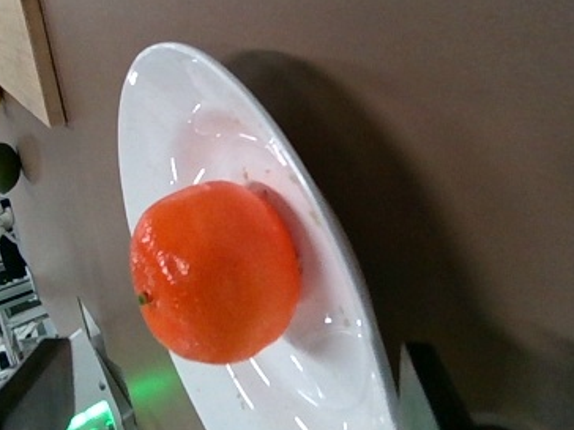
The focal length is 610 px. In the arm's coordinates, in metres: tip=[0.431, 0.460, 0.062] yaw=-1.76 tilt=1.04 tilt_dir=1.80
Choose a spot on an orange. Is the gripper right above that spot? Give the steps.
Orange: at (216, 276)
Going straight down, the gripper lands at: (418, 270)
Offset right in the picture ~ -0.053 m
Offset up in the picture ~ -0.017 m
Picture right, in the arm's axes = (cos(yaw), sin(yaw)) = (cos(-1.76), sin(-1.76)) = (-0.188, -0.982)
Picture up, in the arm's axes = (-sin(yaw), cos(yaw)) = (0.982, -0.188)
Move = offset right * picture right + offset up * picture up = -0.053 * (-0.188, -0.982) + (-0.017) * (0.982, -0.188) = (-0.007, 0.055) m
Target = tip + move = (0.431, 0.460) + (-0.007, 0.055) = (0.424, 0.515) m
Length of the move = sqrt((-0.007)**2 + 0.055**2) = 0.055 m
Lined up (within 0.02 m)? 0.055 >= 0.02, so no
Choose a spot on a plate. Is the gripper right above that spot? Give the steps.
Plate: at (300, 418)
Going straight down, the gripper lands at: (418, 270)
Offset right in the picture ~ -0.045 m
Offset up in the picture ~ -0.107 m
Picture right, in the arm's axes = (cos(yaw), sin(yaw)) = (cos(-1.76), sin(-1.76)) = (-0.188, -0.982)
Picture up, in the arm's axes = (-sin(yaw), cos(yaw)) = (0.982, -0.188)
Move = offset right * picture right + offset up * picture up = -0.045 * (-0.188, -0.982) + (-0.107) * (0.982, -0.188) = (-0.097, 0.064) m
Target = tip + move = (0.431, 0.460) + (-0.097, 0.064) = (0.334, 0.524) m
Length of the move = sqrt((-0.097)**2 + 0.064**2) = 0.116 m
Lined up (within 0.02 m)? 0.116 >= 0.02, so no
